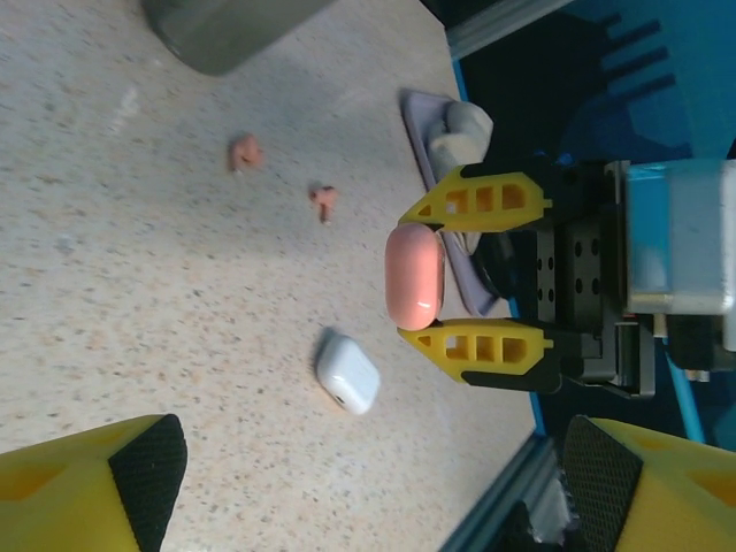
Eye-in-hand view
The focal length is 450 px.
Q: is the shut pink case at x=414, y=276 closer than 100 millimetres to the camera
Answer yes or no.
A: no
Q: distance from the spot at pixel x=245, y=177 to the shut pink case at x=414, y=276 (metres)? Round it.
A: about 0.19 metres
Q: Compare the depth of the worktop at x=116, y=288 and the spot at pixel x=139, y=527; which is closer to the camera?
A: the spot at pixel x=139, y=527
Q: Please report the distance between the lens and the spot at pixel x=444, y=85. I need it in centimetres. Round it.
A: about 71 centimetres
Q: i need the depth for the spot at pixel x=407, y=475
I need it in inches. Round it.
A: about 16 inches
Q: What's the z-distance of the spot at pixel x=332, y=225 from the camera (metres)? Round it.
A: about 0.39 metres
